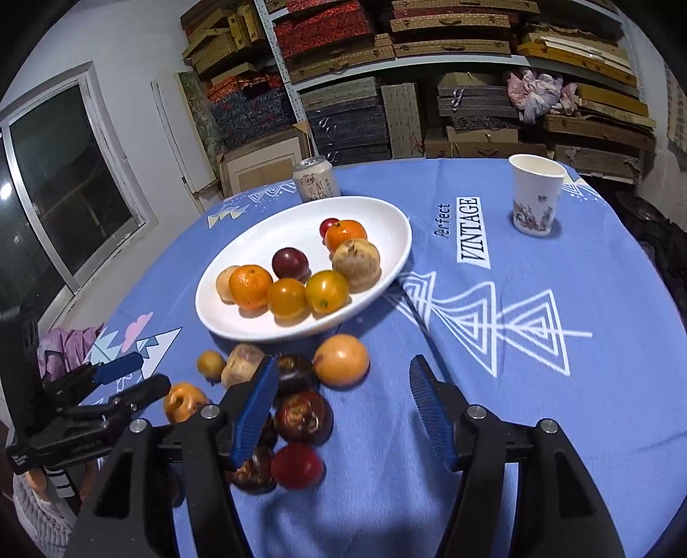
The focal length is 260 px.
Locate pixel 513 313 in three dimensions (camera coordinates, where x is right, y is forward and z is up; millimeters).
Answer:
(141, 188, -17)

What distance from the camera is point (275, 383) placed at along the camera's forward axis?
0.377 feet

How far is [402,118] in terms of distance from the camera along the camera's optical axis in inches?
41.03

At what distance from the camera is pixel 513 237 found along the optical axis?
0.257 metres

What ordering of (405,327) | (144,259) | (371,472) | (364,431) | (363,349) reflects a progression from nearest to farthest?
(371,472) < (364,431) < (363,349) < (405,327) < (144,259)

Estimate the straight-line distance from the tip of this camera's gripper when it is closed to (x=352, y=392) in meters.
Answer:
0.065

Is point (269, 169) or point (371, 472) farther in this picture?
point (269, 169)

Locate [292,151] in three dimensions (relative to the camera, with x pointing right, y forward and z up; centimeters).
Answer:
(-26.9, 119.8, 72.7)

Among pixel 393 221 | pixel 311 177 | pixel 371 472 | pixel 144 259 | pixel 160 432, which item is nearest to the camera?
pixel 160 432

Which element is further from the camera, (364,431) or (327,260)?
(327,260)

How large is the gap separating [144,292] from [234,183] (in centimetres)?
121.5

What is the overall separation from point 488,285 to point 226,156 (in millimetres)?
1631

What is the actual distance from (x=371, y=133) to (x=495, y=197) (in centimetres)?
104.5

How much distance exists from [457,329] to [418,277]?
0.235 ft

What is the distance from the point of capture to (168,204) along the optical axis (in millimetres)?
1176

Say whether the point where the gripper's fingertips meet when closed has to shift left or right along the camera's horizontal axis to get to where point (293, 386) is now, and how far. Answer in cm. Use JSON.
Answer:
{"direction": "left", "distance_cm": 3.6}

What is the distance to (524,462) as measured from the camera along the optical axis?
2.26 inches

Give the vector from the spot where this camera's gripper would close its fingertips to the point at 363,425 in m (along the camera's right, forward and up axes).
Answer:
(0.011, 0.033, -0.053)

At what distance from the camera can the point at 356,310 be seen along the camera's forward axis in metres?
0.207

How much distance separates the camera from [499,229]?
27.3cm

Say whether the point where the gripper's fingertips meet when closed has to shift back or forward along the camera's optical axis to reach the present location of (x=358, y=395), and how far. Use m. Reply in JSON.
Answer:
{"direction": "forward", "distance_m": 0.051}

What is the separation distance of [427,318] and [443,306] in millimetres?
31

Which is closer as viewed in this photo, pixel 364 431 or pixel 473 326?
pixel 364 431

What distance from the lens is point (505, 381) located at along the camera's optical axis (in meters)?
0.151

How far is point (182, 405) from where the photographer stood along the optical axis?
0.550 feet

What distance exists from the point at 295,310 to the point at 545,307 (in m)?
0.221

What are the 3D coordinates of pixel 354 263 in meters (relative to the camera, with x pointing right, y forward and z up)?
(0.008, 0.229, 0.026)
